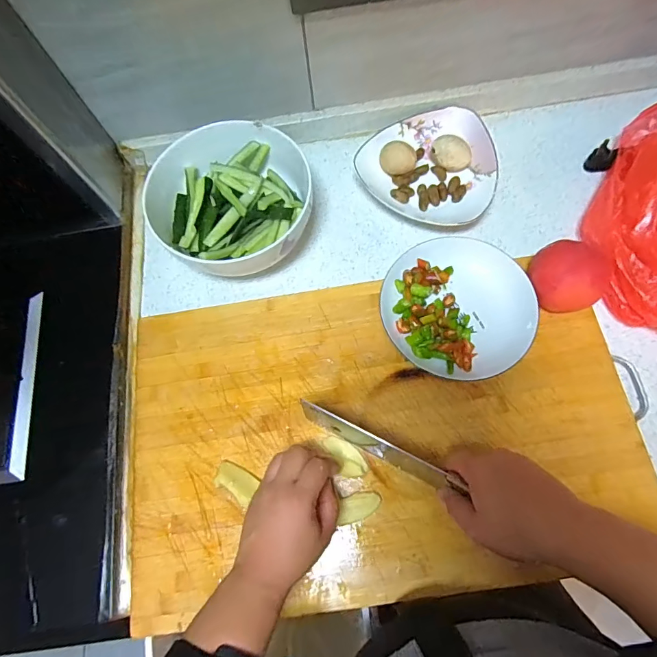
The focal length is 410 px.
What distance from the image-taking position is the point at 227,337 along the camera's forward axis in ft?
1.698

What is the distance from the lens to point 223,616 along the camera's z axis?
1.056 feet

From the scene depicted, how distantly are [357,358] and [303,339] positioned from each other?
7.0cm

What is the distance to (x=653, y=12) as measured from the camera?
0.527 meters

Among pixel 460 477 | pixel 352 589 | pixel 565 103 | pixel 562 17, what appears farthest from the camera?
pixel 565 103

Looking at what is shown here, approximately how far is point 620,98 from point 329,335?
1.930ft

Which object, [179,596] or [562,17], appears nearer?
[179,596]

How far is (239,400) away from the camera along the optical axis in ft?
1.608

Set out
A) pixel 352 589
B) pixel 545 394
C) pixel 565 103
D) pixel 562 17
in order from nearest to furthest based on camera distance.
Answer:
pixel 352 589 → pixel 545 394 → pixel 562 17 → pixel 565 103

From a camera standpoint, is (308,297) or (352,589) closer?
(352,589)

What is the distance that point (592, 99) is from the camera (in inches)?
24.63

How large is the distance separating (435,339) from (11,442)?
517 mm

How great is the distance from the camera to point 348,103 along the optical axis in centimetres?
61.0

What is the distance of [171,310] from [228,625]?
367 millimetres

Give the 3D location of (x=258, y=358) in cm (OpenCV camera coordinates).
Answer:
(-8.5, 3.6, 50.2)

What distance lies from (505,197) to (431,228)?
0.119m

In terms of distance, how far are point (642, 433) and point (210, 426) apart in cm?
48.9

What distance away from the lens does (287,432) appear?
47.5 centimetres

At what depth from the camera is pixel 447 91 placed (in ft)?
1.949

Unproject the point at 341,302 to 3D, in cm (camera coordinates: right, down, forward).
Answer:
(1.7, -3.3, 52.3)

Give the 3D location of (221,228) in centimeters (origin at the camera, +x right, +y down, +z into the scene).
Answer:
(-13.4, -12.6, 52.0)

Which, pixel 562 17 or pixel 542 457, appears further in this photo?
pixel 562 17

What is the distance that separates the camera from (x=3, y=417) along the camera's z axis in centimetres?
50.5
